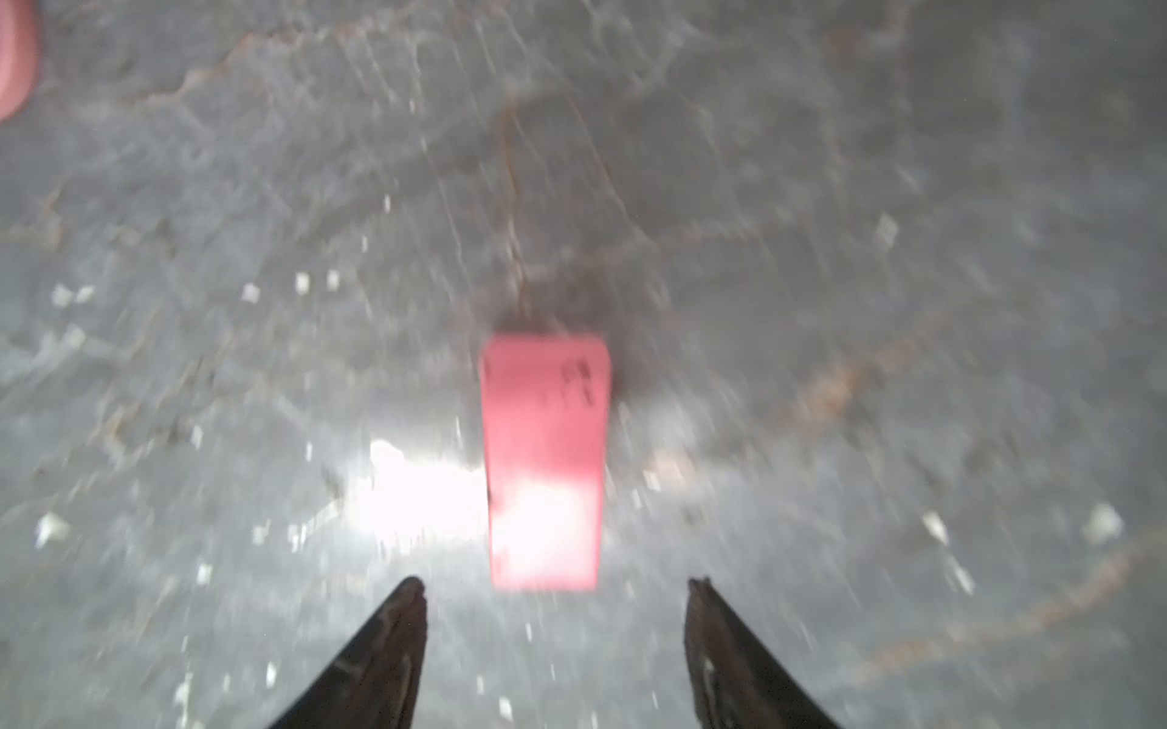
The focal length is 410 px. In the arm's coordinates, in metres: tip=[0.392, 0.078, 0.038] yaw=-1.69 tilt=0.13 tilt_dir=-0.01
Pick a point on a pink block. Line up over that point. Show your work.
Pink block: at (544, 375)
Spot straight below the gripper: (565, 561)
Gap right in the picture ≈ -0.006 m
Gap up in the picture ≈ 0.048 m
Picture right, in the arm's axes = (cos(yaw), sin(yaw)) = (cos(-1.69), sin(-1.69)) = (-0.119, -0.993)
Picture up, in the arm's axes = (-sin(yaw), cos(yaw)) = (0.993, -0.119)
Move = gap right × picture right + gap up × picture up = -0.006 × (-0.119, -0.993) + 0.048 × (0.993, -0.119) = (0.048, 0.000) m
Goal = tip + move = (0.392, 0.078) + (0.048, 0.000) = (0.440, 0.078) m
Distance to move = √(0.048² + 0.000²) = 0.048 m
Lined up before the move (within 0.02 m)? 0.048 ≥ 0.02, so no
